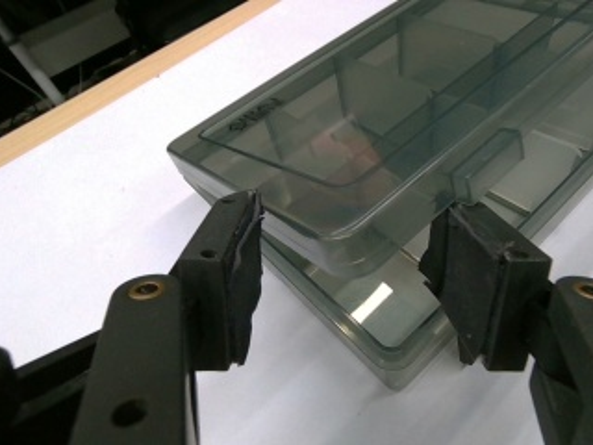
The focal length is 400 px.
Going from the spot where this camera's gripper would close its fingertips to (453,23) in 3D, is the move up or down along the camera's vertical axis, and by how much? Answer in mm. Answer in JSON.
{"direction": "up", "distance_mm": 115}

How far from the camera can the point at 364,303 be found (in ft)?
0.527

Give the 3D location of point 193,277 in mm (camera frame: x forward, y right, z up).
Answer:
(73, -18, -10)

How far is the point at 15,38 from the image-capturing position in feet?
4.202

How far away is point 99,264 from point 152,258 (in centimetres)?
3.1

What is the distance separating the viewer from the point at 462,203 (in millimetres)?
92

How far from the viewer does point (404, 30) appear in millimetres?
218

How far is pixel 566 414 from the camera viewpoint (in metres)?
0.058

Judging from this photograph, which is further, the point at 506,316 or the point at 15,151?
the point at 15,151

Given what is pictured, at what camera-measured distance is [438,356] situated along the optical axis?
0.140 metres

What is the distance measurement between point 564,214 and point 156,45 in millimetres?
1093

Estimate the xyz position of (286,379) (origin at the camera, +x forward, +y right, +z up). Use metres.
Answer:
(0.150, -0.004, -0.058)

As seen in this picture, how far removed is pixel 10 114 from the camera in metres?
1.655

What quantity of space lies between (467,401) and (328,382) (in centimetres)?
4.7

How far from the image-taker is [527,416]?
0.401 ft

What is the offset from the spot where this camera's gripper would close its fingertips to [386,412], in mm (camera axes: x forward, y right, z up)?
(21, 14, -57)

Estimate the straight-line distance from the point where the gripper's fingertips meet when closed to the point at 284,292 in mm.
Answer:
69

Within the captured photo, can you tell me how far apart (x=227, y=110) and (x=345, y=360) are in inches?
4.97

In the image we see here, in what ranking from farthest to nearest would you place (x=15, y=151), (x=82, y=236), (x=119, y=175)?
(x=15, y=151) > (x=119, y=175) > (x=82, y=236)

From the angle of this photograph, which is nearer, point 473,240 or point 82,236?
point 473,240

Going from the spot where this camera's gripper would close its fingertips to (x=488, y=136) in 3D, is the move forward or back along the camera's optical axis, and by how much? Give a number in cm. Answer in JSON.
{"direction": "back", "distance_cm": 1.9}

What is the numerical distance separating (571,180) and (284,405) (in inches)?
4.85

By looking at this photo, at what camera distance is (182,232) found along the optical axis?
21.3cm

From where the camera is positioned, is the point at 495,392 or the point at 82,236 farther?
the point at 82,236

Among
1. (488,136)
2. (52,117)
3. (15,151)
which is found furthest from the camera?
(52,117)

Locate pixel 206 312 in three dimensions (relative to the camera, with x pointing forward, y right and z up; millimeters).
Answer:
(76, -17, -17)

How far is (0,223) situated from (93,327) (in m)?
0.122
